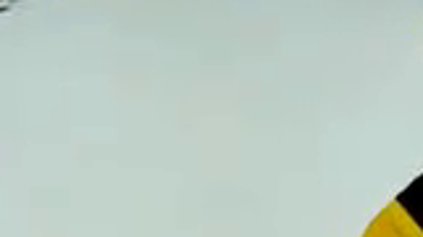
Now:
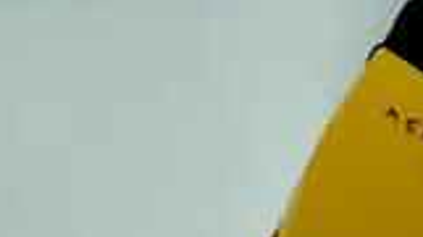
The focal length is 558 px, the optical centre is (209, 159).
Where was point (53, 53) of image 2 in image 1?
[148, 144]
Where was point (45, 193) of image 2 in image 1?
[105, 236]
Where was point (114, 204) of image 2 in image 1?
out of view
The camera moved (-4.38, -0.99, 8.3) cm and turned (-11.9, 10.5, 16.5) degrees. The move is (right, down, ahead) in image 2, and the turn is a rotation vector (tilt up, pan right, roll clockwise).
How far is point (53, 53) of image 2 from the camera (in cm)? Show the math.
In image 1: (148, 144)
Lens distortion: too large to triangulate
Depth ~ 31.6 cm
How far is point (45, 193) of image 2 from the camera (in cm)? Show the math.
In image 1: (105, 236)
Lens distortion: too large to triangulate
Depth ~ 22.1 cm
